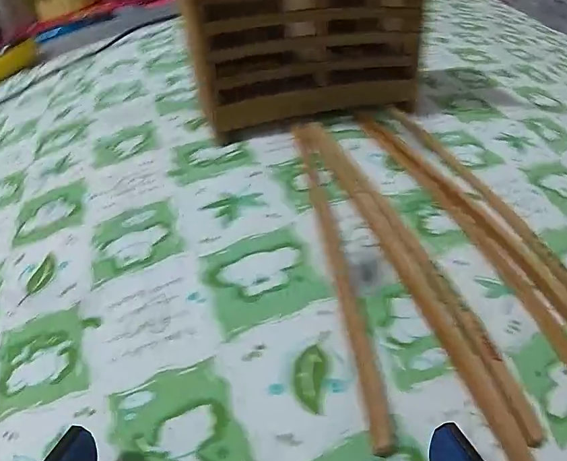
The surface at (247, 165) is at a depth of 8.8 inches.
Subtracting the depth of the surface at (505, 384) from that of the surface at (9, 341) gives 0.9 inches.
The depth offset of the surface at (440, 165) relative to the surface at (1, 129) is -3.7 inches.
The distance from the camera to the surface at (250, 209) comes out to 7.6 inches.
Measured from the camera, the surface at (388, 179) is 8.2 inches away.
